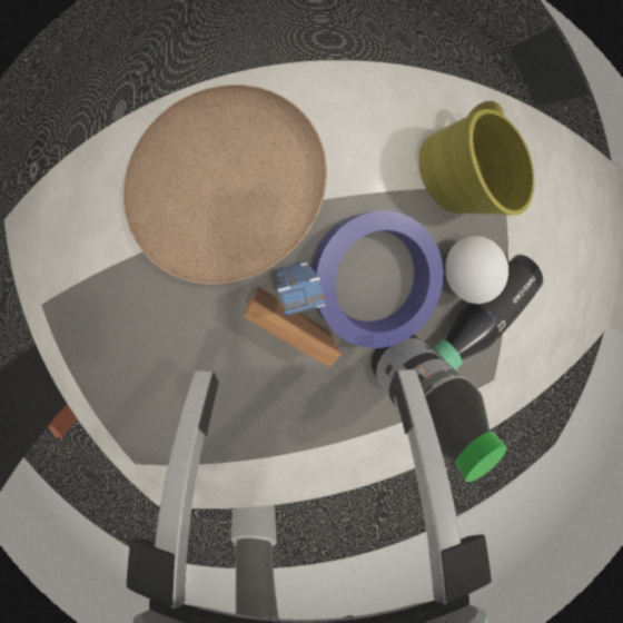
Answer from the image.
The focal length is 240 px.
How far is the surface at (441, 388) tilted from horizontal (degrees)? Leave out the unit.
90
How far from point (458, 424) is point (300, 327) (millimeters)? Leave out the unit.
115
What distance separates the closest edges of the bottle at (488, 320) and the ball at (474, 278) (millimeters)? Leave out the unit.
6
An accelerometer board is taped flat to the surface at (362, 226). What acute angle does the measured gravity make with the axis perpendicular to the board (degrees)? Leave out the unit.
0
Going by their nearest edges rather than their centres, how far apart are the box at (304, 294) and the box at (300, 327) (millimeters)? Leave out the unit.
9
